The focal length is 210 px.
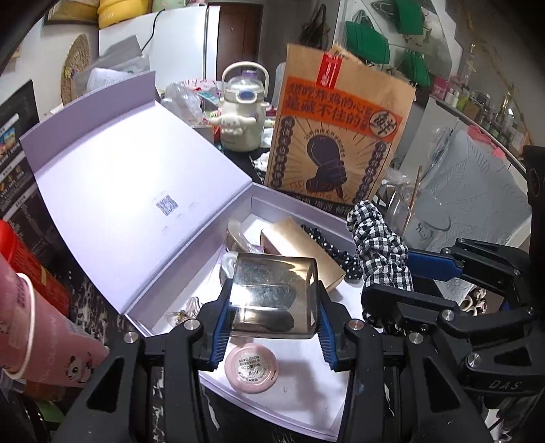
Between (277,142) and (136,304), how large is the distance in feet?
0.74

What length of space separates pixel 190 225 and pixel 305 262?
5.57 inches

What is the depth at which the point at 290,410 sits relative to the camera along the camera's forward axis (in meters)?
0.14

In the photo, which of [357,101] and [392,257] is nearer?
[392,257]

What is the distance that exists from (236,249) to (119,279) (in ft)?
0.40

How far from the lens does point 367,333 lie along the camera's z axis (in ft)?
0.23

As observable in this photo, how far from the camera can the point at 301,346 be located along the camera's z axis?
0.634 feet

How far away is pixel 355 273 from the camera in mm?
234

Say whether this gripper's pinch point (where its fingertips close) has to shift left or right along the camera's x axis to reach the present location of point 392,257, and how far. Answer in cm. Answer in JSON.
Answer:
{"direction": "right", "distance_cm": 7.4}

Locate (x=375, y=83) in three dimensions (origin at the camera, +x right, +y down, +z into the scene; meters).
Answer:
(0.106, -0.151, 0.156)

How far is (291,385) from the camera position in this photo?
164mm

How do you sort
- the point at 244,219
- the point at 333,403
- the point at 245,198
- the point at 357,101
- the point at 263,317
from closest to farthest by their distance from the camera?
the point at 263,317 < the point at 333,403 < the point at 357,101 < the point at 245,198 < the point at 244,219

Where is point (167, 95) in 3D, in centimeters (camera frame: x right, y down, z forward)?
(-19.4, -25.1, 29.3)

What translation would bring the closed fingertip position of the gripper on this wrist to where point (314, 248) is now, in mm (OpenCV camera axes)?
(48, -14, 99)

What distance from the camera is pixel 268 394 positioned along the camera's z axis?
15.6 cm

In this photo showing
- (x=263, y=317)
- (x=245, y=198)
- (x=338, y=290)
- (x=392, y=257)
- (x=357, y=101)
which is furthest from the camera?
(x=245, y=198)

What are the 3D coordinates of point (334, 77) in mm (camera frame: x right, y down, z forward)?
(64, -155, 164)

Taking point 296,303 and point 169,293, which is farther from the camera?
point 169,293

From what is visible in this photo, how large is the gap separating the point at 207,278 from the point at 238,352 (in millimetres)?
98

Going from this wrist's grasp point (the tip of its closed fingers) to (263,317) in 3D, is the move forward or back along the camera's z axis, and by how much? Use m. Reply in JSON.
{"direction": "back", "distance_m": 0.040}

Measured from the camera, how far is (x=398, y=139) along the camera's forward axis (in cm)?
19.8

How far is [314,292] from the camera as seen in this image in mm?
100

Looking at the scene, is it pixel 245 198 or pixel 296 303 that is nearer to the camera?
pixel 296 303

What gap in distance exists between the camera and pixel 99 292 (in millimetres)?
197

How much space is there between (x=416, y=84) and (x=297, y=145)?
2.51 meters

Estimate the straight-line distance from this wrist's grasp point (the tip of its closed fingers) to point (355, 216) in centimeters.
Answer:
7.1

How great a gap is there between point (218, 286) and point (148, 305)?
0.280 ft
